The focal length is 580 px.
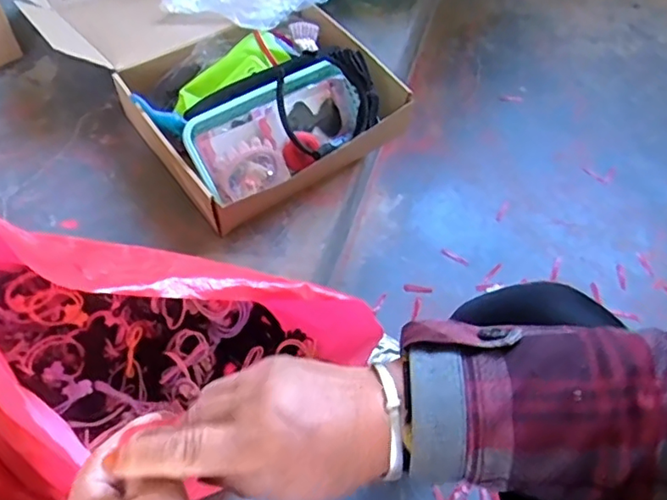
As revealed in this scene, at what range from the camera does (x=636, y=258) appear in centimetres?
101.9

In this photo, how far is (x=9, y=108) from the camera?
85.7 cm

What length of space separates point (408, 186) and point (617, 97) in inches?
22.18

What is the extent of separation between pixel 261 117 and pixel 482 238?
1.554 feet

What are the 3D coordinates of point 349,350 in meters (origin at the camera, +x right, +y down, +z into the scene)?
(0.016, 0.097, 0.572)

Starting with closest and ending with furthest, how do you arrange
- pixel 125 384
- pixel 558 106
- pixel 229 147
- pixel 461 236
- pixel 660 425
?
pixel 660 425 < pixel 125 384 < pixel 229 147 < pixel 461 236 < pixel 558 106

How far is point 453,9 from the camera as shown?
135.8cm

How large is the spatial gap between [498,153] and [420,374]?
89.7 centimetres

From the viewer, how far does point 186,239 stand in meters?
0.758

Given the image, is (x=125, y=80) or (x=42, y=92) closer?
(x=125, y=80)

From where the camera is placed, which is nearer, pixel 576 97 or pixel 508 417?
pixel 508 417

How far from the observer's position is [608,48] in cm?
134.7

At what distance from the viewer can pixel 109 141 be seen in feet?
2.731

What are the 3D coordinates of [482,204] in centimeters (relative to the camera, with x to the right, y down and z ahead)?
(27.6, -8.4, 106.8)

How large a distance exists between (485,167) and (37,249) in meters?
0.892

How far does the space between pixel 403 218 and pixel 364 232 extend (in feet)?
0.286

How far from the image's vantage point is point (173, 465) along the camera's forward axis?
0.284 meters

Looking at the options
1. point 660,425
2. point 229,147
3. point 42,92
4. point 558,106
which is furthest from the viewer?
point 558,106

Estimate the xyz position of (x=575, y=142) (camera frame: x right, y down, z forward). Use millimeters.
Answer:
(494, -219, 1168)

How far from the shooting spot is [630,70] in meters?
1.305

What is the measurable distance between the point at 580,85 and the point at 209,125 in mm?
897

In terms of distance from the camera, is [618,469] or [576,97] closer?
[618,469]

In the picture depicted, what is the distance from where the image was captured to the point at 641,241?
104.3cm
